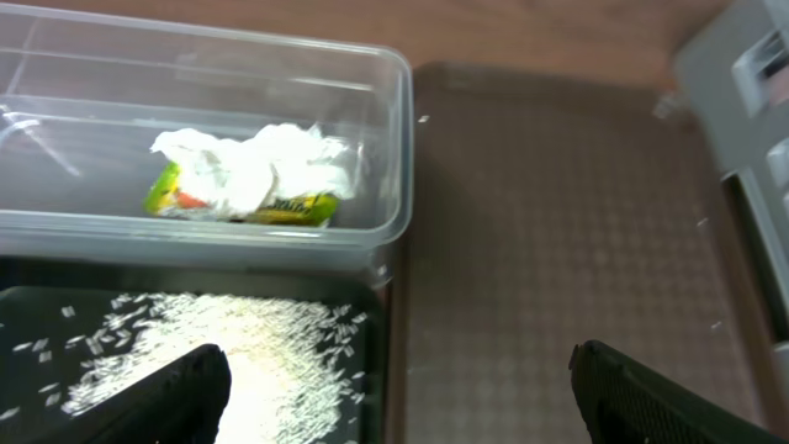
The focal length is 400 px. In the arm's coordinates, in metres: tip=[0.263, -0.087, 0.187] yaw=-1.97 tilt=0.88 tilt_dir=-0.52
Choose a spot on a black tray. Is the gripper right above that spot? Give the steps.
Black tray: pixel (44, 285)
Where the gripper would land: (351, 384)
Error right in the image ≈ -0.209 m
Error up in the image ≈ 0.057 m
Image right, in the arm's axes = (cos(yaw), sin(yaw)) = (cos(-1.97), sin(-1.97)) = (-0.389, -0.921)
Image up, in the arm's axes = (-sin(yaw), cos(yaw)) = (0.921, -0.389)
Move = error right · image right + error up · image up = -0.209 · (-0.389, -0.921) + 0.057 · (0.921, -0.389) = (0.134, 0.170) m
New position = tip + move = (0.263, -0.087) + (0.134, 0.170) = (0.397, 0.083) m
Length of the move = √(0.134² + 0.170²) = 0.216 m
Lined up (within 0.02 m)? 0.216 ≥ 0.02, so no
